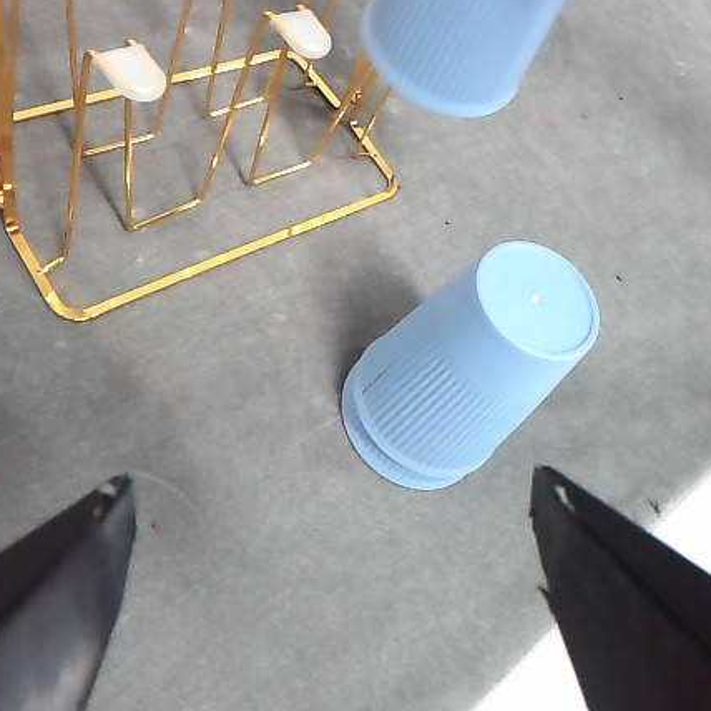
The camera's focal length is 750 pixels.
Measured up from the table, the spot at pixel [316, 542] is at 0 centimetres.
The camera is 35 centimetres above the table.
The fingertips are 24 centimetres off the table.
